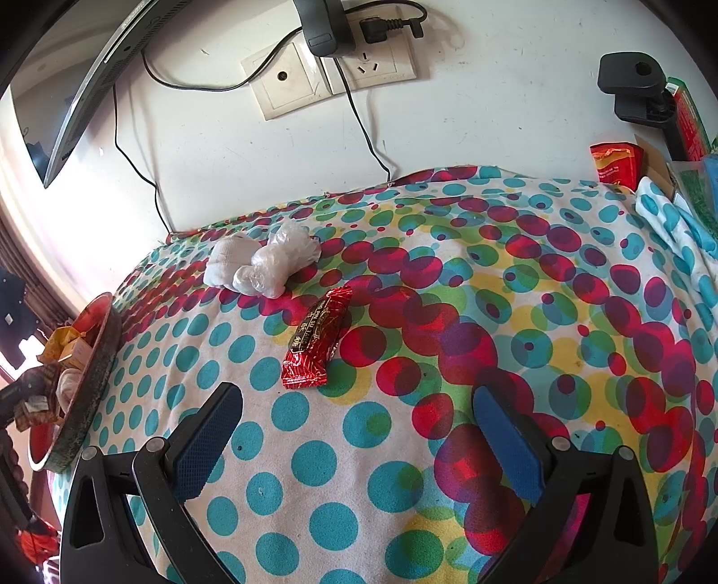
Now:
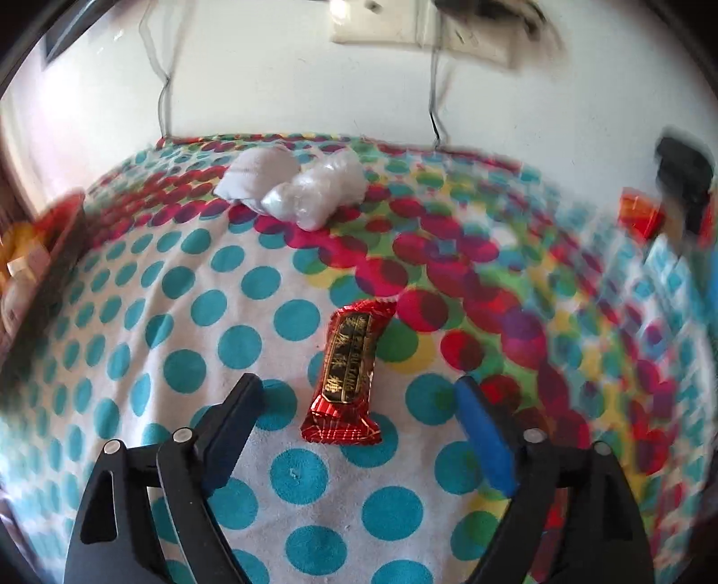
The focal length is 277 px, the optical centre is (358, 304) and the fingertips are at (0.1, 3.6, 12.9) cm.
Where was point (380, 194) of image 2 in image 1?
[335, 246]
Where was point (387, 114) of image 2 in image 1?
[336, 166]
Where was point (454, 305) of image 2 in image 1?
[392, 335]
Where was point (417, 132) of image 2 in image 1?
[368, 174]
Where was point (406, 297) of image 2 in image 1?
[348, 337]
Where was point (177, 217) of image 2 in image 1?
[185, 306]
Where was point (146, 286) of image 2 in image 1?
[166, 365]
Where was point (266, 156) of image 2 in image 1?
[228, 246]
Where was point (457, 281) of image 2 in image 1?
[397, 311]
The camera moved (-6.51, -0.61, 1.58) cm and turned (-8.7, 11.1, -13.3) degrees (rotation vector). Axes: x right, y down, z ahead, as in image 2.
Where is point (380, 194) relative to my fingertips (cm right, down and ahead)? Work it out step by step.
Same point in image 1: (335, 246)
Lens distortion: small
Without the rotation = (335, 246) rotated by (8.7, -11.1, 13.3) degrees = (298, 187)
Parallax in x = 298 - 380 = -82 px
Pixels from centre = 298 - 358 = -60 px
Depth = (focal length × move right - pixels from centre × move ahead) / parallax = (277 × (-6.51) - (-60) × 1.58) / (-82) = (-1803.27 - (-94.8)) / (-82) = -1708.47 / (-82) = 20.8 cm
Right of the camera ≈ 1.8 cm
Down from the camera ≈ -8.9 cm
Offset = (right, down, depth) - fingertips = (1.8, -8.9, 20.8) - (0.1, 3.6, 12.9) = (1.7, -12.5, 7.9) cm
Between the fingers? no
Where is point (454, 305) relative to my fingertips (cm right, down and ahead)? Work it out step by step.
Same point in image 1: (392, 335)
Lens distortion: small
Without the rotation = (392, 335) rotated by (8.7, -11.1, 13.3) degrees = (335, 294)
Parallax in x = 335 - 454 = -119 px
Pixels from centre = 335 - 358 = -23 px
Depth = (focal length × move right - pixels from centre × move ahead) / parallax = (277 × (-6.51) - (-23) × 1.58) / (-119) = (-1803.27 - (-36.34)) / (-119) = -1766.93 / (-119) = 14.8 cm
Right of the camera ≈ 5.4 cm
Down from the camera ≈ 0.0 cm
Offset = (right, down, depth) - fingertips = (5.4, 0.0, 14.8) - (0.1, 3.6, 12.9) = (5.3, -3.6, 1.9) cm
Between the fingers? no
